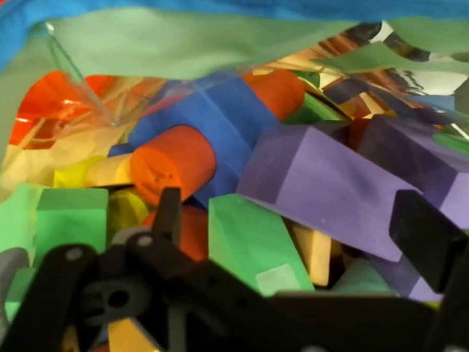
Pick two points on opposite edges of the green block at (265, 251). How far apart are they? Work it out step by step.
Real size ≈ 6.2 cm
Edge pixels: (208, 211), (313, 285)
Apparent size = √((313 − 208)² + (285 − 211)²) = 128 px
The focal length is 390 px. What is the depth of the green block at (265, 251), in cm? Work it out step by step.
Distance = focal length × real size ÷ apparent size = 390 × 6.2 ÷ 128 = 18.9 cm
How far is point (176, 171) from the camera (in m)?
0.19
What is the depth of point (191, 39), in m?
0.11
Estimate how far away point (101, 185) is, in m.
0.23
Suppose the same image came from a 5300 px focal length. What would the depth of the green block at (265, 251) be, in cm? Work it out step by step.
Distance = focal length × real size ÷ apparent size = 5300 × 6.2 ÷ 128 = 256.7 cm
